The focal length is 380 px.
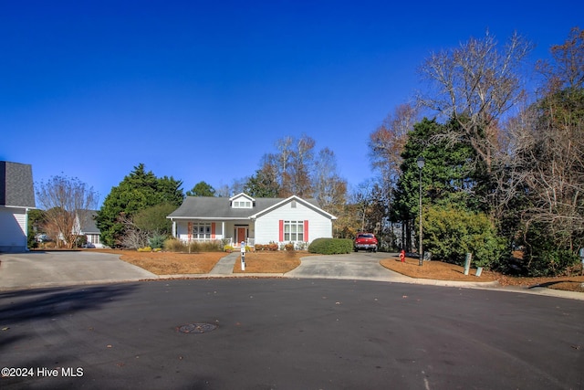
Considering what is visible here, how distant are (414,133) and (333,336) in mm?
28857

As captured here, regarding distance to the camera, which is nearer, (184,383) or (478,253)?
(184,383)

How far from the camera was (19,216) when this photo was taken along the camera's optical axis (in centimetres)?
2609

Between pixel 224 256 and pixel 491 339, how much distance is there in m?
21.2

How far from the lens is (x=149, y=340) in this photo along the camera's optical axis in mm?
6668

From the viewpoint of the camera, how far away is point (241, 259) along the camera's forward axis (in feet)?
74.6

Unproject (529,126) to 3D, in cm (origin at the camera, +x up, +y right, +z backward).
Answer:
(403, 1401, -2222)

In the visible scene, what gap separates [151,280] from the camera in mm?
17562

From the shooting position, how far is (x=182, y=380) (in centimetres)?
482

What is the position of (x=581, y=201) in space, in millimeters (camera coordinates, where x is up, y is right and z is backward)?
(-289, 13126, -17078)

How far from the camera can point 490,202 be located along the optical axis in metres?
25.1

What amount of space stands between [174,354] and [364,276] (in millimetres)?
15294

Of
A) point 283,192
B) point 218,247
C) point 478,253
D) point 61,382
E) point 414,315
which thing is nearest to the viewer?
point 61,382

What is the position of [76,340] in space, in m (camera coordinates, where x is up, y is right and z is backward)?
(-2.54, -3.78, -6.61)

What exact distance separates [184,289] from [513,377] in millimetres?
11018

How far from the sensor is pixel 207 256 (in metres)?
25.4

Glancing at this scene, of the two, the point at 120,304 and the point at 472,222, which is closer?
the point at 120,304

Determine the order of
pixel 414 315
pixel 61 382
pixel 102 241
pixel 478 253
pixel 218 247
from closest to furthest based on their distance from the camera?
pixel 61 382, pixel 414 315, pixel 478 253, pixel 218 247, pixel 102 241

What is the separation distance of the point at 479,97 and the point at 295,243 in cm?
1920

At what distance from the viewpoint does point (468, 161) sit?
29.3 metres

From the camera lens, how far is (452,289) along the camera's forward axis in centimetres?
1521

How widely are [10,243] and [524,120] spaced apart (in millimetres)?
34145
